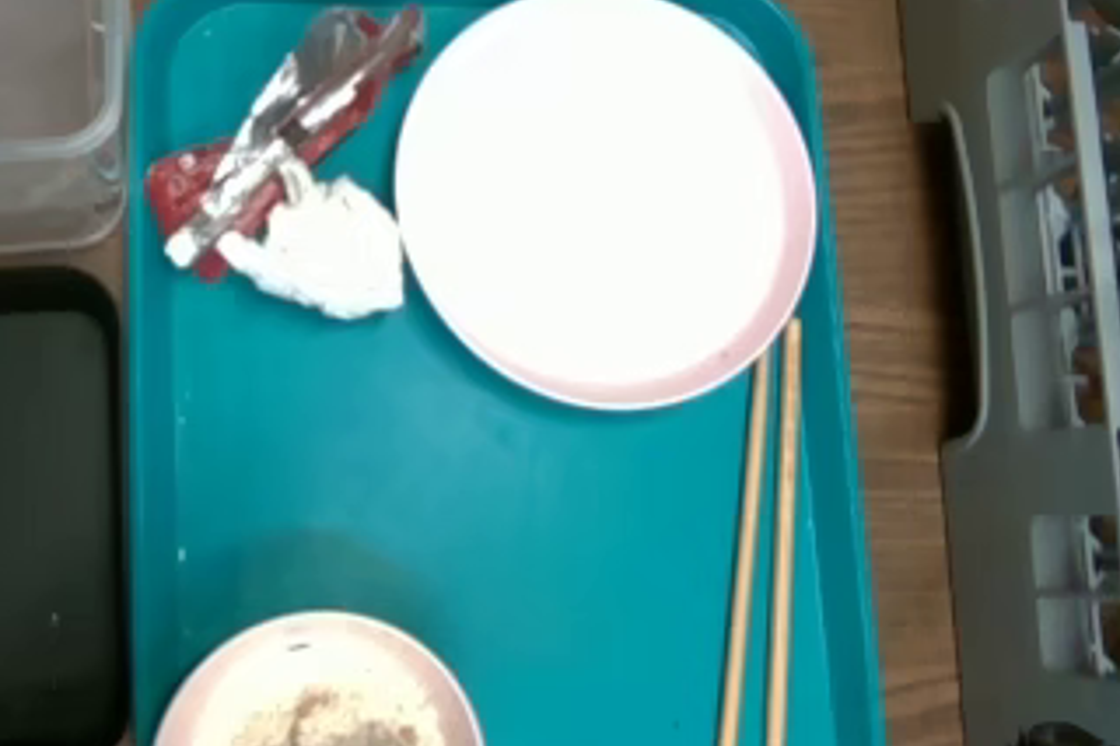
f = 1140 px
If the gripper is at the image centre, which way, left or right, must it move in the image to get away from the teal plastic tray at pixel (362, 481)?
right

Imagine arms parked at each side of the frame. Which arm, left or right, would need to stretch less to reach the bowl at pixel (323, 646)?
left

Sliding the teal plastic tray at pixel (362, 481) straight sideways out of the frame, which way is the longer trip, right or left?
right

